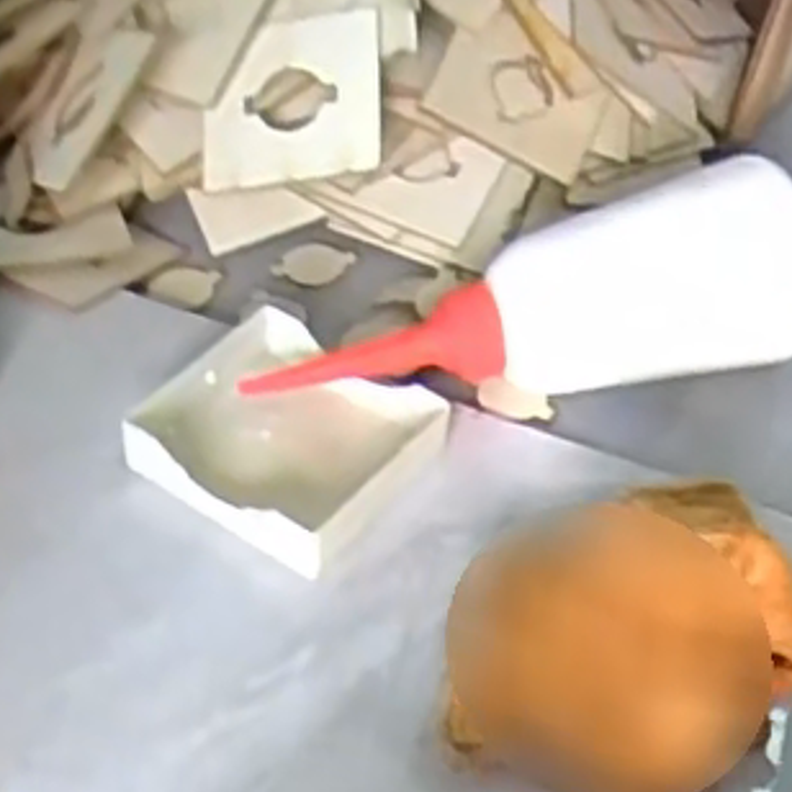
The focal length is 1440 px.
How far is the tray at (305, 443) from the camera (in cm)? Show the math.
Opposite edges: (182, 369), (392, 501)
Actual span ≈ 7.7 cm
Apparent span = √((392 - 182)² + (501 - 369)²) = 248 px
Distance = focal length × actual span / apparent span = 1440 × 7.7 / 248 = 44.7 cm
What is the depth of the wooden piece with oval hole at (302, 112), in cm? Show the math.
Opposite edges: (291, 20), (291, 185)
Actual span ≈ 5.8 cm
Apparent span = 185 - 20 = 165 px
Distance = focal length × actual span / apparent span = 1440 × 5.8 / 165 = 50.6 cm
